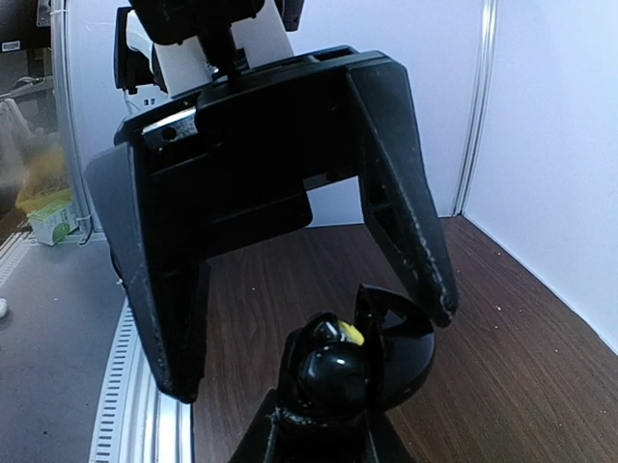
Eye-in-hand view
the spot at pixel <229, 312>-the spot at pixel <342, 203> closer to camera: the spot at pixel <229, 312>
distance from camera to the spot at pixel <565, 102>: 51.6 cm
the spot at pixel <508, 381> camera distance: 38.5 cm
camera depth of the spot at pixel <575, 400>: 33.3 cm
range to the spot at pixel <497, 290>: 57.4 cm
